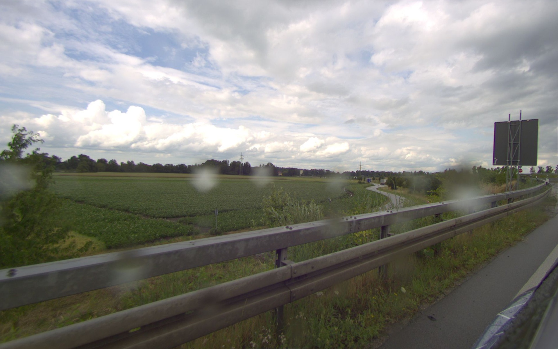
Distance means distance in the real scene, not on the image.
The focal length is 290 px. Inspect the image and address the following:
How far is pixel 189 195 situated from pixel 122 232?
42.2 meters

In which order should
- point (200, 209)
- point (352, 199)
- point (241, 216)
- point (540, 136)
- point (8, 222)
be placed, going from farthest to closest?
point (352, 199), point (200, 209), point (241, 216), point (540, 136), point (8, 222)

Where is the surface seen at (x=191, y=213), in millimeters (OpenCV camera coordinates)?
(-11577, 5579, 39725)

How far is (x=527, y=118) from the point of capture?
1609 cm

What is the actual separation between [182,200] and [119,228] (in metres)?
28.4

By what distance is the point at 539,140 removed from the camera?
619 inches

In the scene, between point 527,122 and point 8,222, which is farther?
point 527,122

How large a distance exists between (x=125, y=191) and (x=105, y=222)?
47.0 metres

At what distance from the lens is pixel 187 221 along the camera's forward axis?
33.7 meters

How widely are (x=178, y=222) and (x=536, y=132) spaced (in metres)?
29.7

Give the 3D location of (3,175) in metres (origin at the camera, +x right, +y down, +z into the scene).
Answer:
(-6.99, 0.11, 7.42)

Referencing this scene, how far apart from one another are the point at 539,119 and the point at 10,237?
23511 millimetres

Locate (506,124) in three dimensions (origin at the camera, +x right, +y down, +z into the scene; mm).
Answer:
(13486, -2621, 16783)

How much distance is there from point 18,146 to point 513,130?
22.5 metres

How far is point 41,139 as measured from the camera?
8726 mm

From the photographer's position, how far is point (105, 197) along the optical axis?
57187mm

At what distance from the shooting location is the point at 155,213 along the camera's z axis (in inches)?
1509

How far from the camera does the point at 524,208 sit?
8.86 metres

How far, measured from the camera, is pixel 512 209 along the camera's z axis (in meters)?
7.78

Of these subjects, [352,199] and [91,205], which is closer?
[91,205]

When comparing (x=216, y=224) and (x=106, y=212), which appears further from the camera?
(x=106, y=212)

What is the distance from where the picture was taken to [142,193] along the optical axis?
68709mm

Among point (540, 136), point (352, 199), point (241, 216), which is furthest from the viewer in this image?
point (352, 199)
